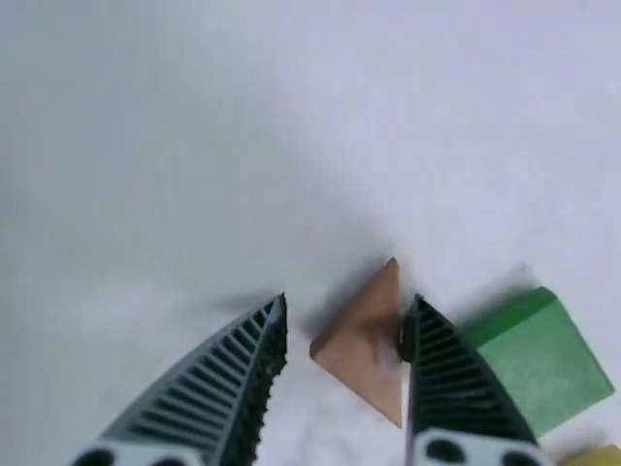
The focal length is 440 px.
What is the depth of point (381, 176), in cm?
11.7
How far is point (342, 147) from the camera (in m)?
0.115
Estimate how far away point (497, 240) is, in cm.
12.3
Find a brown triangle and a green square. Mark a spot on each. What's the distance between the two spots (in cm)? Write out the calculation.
Brown triangle: pixel (361, 348), depth ≈ 12.4 cm
Green square: pixel (534, 354), depth ≈ 11.9 cm
Gap in the image plane ≈ 4.6 cm
Depth gap = 12.4 - 11.9 = 0.5 cm
Total distance = √(gap in the image plane² + depth gap²) = √(4.6² + 0.5²) = 4.6 cm
